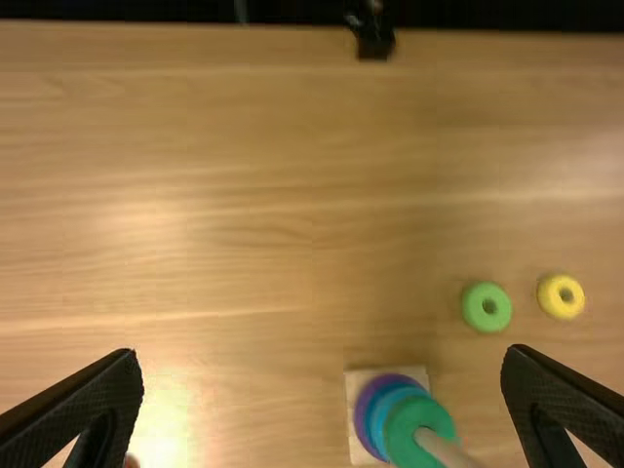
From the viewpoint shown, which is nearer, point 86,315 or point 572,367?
point 86,315

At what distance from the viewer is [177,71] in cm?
44.6

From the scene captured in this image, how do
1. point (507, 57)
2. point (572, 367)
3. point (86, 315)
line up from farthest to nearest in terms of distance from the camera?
point (507, 57) → point (572, 367) → point (86, 315)

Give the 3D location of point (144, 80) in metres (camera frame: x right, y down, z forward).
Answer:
(-0.198, -0.176, 0.439)

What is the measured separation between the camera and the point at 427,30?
0.505 meters

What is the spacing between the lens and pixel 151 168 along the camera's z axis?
416 mm

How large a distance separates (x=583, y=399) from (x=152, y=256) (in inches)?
15.54

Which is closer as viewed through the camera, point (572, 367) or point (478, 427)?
point (478, 427)

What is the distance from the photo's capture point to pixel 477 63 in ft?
1.647

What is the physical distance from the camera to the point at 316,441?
0.372 metres

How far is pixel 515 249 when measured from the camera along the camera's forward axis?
0.446m

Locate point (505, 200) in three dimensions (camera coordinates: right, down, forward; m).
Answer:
(0.230, -0.038, 0.460)

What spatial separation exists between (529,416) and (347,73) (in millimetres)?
465

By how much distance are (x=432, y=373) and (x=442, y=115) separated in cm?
30.8

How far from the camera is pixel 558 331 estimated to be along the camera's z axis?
42.9cm

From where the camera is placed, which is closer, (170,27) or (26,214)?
(26,214)

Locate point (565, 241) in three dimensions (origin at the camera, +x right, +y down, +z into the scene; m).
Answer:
(0.302, 0.011, 0.457)

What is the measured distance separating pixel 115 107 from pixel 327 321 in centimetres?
33.5

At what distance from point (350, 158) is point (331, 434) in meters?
0.297

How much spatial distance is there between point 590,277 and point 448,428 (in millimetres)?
290

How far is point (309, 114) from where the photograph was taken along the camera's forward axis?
45.4cm

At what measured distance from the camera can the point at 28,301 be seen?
14.59 inches

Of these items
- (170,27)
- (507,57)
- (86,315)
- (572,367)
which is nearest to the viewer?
(86,315)
